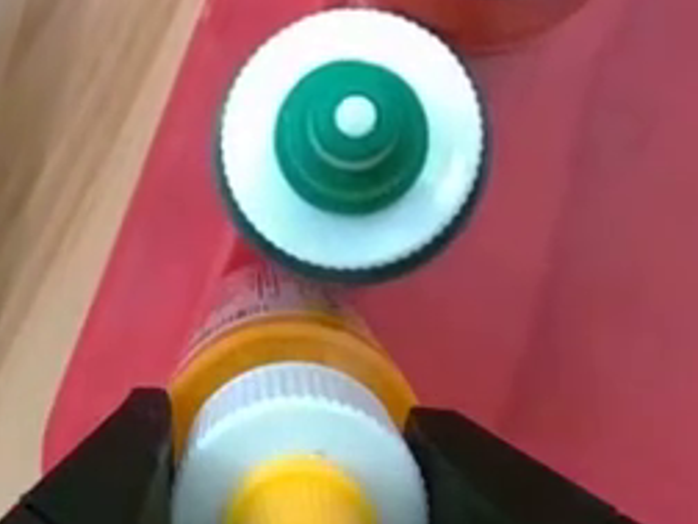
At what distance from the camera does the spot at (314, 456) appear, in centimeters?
8.9
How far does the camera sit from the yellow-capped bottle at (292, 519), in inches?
3.2
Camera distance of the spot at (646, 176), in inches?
7.5
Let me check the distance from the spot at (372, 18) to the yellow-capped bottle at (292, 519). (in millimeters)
50
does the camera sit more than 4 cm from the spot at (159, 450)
yes
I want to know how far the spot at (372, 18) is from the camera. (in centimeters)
9.4
